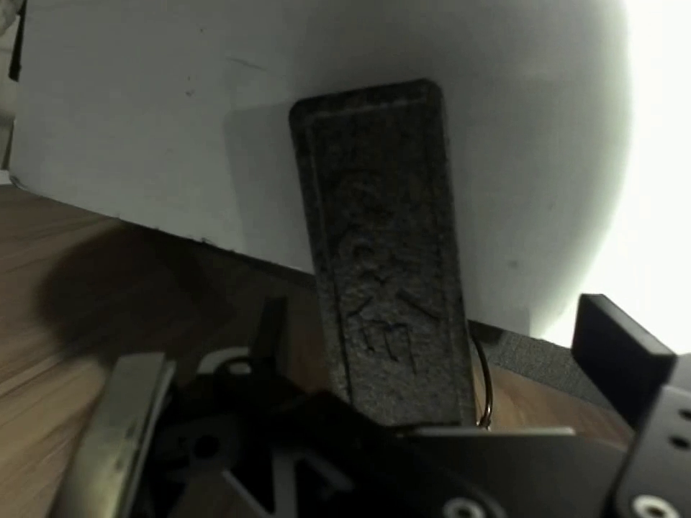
Tell me the distance from the viewpoint to the spot at pixel 173,123. Give it in inches.

Maybe 8.1 inches.

Tell me the distance from the viewpoint to the white worktop located at 138,129. Give it in inches.

Maybe 8.2 inches.

Tell me the distance from the viewpoint to the spot at pixel 519,173. Give it in inches.

Maybe 7.6 inches.

Tell me the distance from the viewpoint to the spot at pixel 642,199. Give it in inches.

Maybe 7.5 inches.

Tell me the distance from the viewpoint to the spot at pixel 679,424. Give it in inches.

Maybe 3.6 inches.

Tell me the distance from the viewpoint to the spot at pixel 547,472. Give it in inches.

Maybe 3.4 inches.

